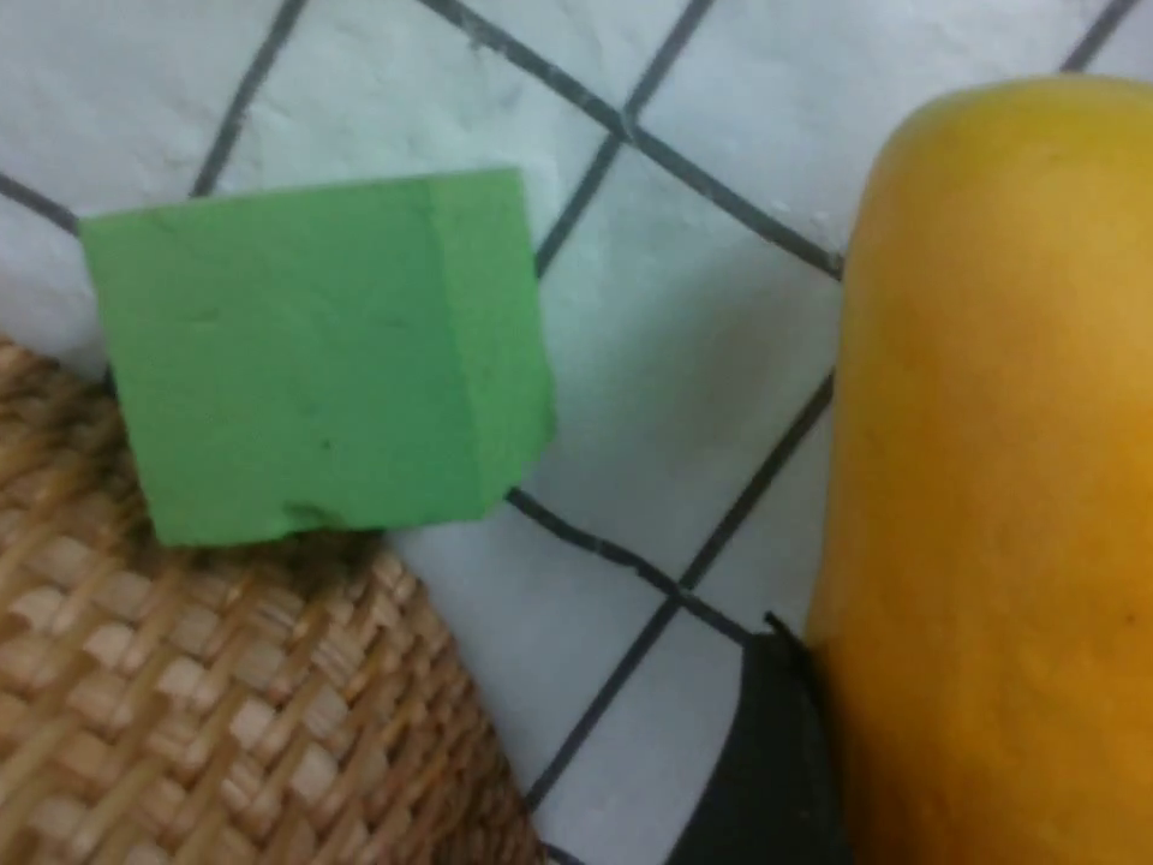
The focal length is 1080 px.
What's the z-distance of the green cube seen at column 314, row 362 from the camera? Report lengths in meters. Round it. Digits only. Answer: 0.10
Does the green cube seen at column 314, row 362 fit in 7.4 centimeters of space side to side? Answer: yes
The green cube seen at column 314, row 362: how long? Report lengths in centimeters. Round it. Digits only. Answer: 5
